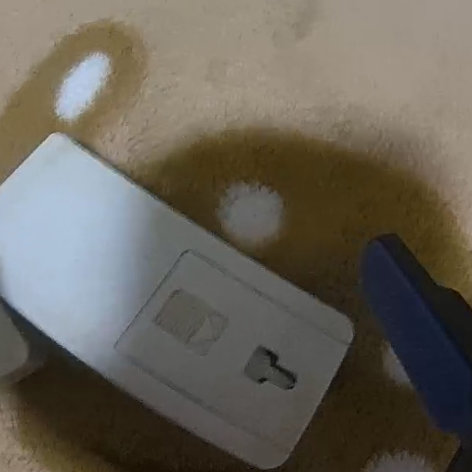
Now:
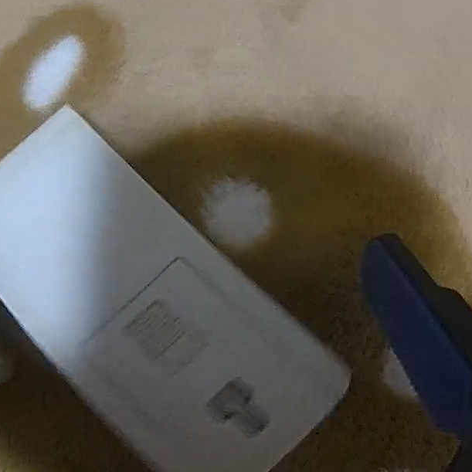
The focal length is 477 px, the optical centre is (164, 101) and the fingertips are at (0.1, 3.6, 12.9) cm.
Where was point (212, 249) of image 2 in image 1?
[227, 247]
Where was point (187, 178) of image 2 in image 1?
[203, 183]
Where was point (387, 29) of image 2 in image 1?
[392, 39]
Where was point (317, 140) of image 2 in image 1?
[323, 146]
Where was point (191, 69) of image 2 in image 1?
[206, 82]
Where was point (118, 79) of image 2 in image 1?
[140, 92]
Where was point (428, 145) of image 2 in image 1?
[429, 149]
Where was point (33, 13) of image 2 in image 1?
[61, 31]
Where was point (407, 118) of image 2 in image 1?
[409, 124]
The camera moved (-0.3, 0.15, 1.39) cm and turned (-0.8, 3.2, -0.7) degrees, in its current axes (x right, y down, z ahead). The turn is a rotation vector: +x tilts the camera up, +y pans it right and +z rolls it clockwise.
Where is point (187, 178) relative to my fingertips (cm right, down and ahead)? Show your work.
Match in image 1: (203, 183)
Lens distortion: small
Corrected for the turn = (203, 183) rotated by (0.8, -3.2, 0.7) degrees = (175, 176)
Disparity in x = 175 - 187 = -12 px
Pixels from centre = 175 - 164 = 11 px
Depth = (focal length * move right - pixels from centre * move ahead) / disparity = (477 * (-0.3) - 11 * 1.39) / (-12) = (-143.1 - 15.29) / (-12) = -158.39 / (-12) = 13.2 cm
Right of the camera = (x - centre x) * depth / focal length = (187 - 164) * 13.2 / 477 = 0.6 cm
Down from the camera = (y - centre y) * depth / focal length = (178 - 101) * 13.2 / 477 = 2.1 cm
From the fingertips = (right, down, depth) - fingertips = (0.6, 2.1, 13.2) - (0.1, 3.6, 12.9) = (0.5, -1.5, 0.3) cm
Would the fingertips close on that exact spot? maybe
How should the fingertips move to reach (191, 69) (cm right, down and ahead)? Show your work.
Match in image 1: (206, 82)
Lens distortion: small
Corrected for the turn = (206, 82) rotated by (0.8, -3.2, 0.7) degrees = (180, 76)
Disparity in x = 180 - 191 = -11 px
Pixels from centre = 180 - 164 = 16 px
Depth = (focal length * move right - pixels from centre * move ahead) / disparity = (477 * (-0.3) - 16 * 1.39) / (-11) = (-143.1 - 22.24) / (-11) = -165.34 / (-11) = 15.0 cm
Right of the camera = (x - centre x) * depth / focal length = (191 - 164) * 15.0 / 477 = 0.8 cm
Down from the camera = (y - centre y) * depth / focal length = (69 - 101) * 15.0 / 477 = -1.0 cm
From the fingertips = (right, down, depth) - fingertips = (0.8, -1.0, 15.0) - (0.1, 3.6, 12.9) = (0.7, -4.6, 2.1) cm
Would the fingertips close on that exact spot? no
